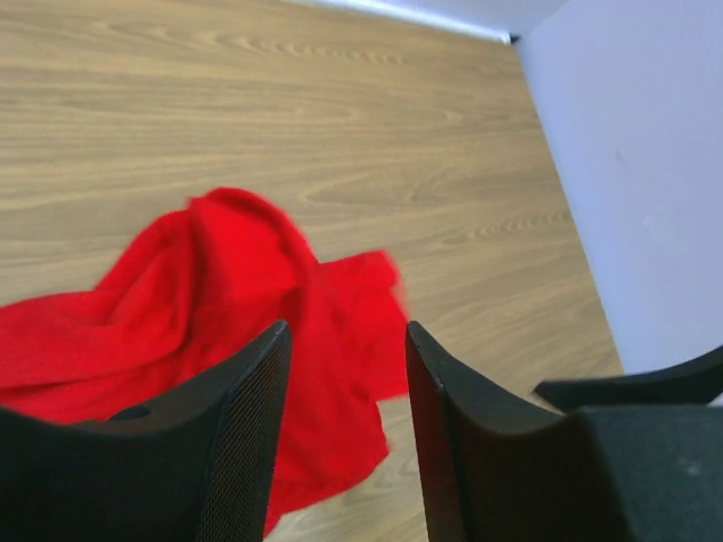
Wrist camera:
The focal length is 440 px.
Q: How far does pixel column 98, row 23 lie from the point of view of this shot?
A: I'd estimate 14.7in.
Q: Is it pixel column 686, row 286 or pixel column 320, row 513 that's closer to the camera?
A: Pixel column 320, row 513, I think.
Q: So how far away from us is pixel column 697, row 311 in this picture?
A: Around 23.4in.
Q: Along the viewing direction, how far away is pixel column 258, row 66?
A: Around 17.6in.
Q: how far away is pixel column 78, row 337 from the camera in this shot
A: Approximately 11.1in.
